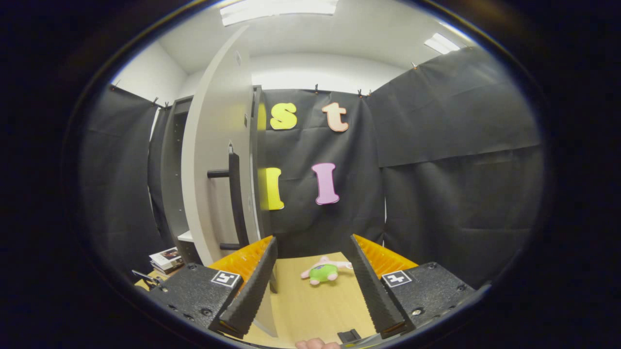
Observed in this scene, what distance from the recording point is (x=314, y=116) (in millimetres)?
1100

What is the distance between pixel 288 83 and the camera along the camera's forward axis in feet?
3.67

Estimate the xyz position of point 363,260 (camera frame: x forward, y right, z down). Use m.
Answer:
(0.094, 0.038, 0.069)

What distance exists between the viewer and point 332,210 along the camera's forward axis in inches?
42.55

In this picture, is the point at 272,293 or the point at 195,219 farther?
the point at 272,293

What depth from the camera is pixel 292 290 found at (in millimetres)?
581

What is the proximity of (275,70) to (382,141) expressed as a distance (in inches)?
48.66

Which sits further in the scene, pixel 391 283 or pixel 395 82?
pixel 395 82

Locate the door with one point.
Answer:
(212, 165)

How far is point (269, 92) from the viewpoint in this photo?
1.06 meters

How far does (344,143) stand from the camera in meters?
1.09

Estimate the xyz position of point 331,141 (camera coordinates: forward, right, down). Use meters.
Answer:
(1.098, 0.146, -0.304)

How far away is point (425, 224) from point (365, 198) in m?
0.50

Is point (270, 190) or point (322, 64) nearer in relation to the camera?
point (270, 190)

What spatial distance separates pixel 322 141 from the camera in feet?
3.58

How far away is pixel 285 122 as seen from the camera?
3.493 ft

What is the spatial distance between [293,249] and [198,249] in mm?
1063

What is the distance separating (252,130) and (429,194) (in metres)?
0.96
